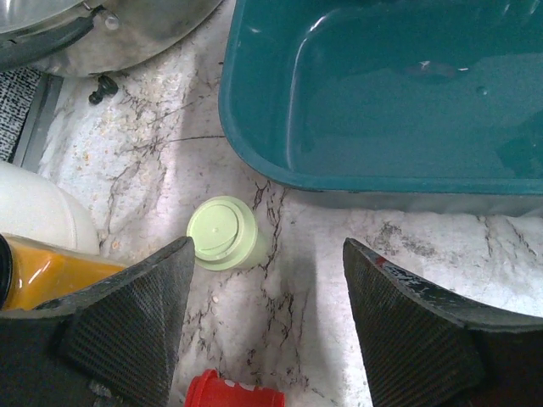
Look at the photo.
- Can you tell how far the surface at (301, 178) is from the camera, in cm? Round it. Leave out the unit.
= 14
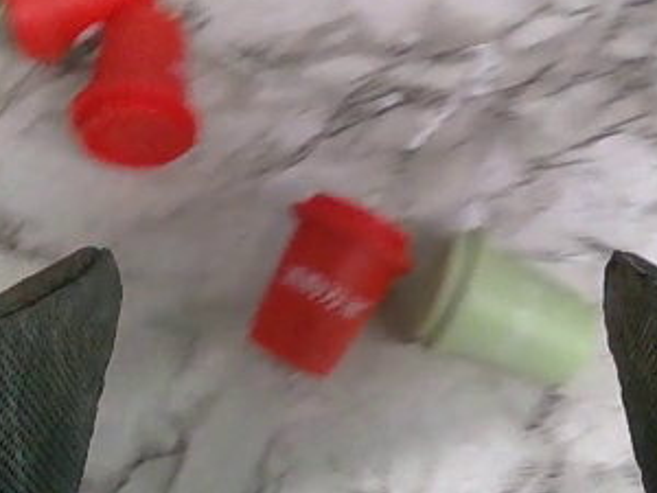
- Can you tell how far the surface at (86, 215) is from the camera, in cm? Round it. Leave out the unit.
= 26
